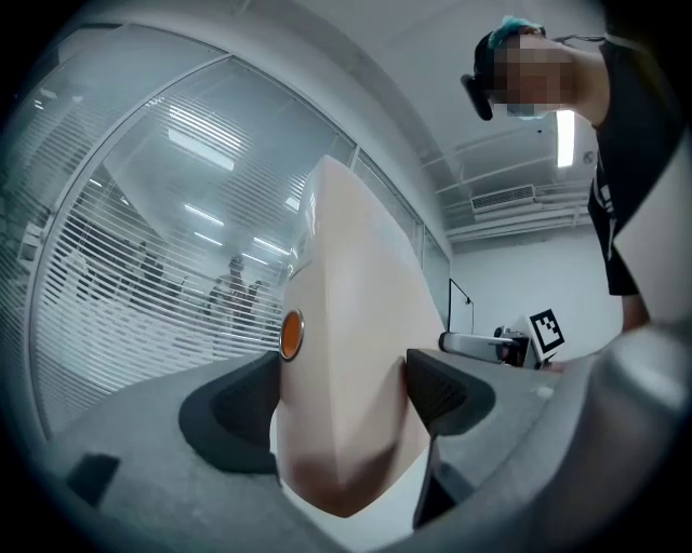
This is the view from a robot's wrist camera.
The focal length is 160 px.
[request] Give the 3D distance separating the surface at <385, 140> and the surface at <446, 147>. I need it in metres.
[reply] Measured point to point, the surface at <385, 140> and the surface at <446, 147> are 0.91 metres apart.
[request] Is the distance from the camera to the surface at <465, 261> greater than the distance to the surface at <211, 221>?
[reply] Yes.
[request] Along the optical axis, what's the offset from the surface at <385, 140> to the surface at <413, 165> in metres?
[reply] The distance from the camera to the surface at <413, 165> minus the distance to the surface at <385, 140> comes out to 0.39 metres.
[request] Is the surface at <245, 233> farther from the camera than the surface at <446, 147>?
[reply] No.
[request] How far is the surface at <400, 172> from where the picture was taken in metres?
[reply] Seen from the camera, the surface at <400, 172> lies at a depth of 1.43 metres.
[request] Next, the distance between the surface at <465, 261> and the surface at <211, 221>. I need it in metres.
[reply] The surface at <465, 261> and the surface at <211, 221> sit about 3.00 metres from each other.
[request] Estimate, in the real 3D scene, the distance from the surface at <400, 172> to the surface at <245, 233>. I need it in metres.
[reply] A string stretched from the surface at <400, 172> to the surface at <245, 233> would measure 1.54 metres.
